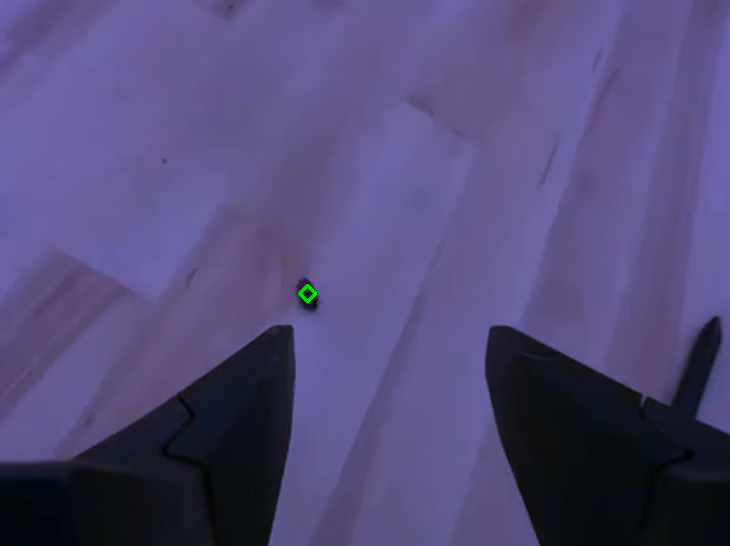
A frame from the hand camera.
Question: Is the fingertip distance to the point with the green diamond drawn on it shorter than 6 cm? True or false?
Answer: False.

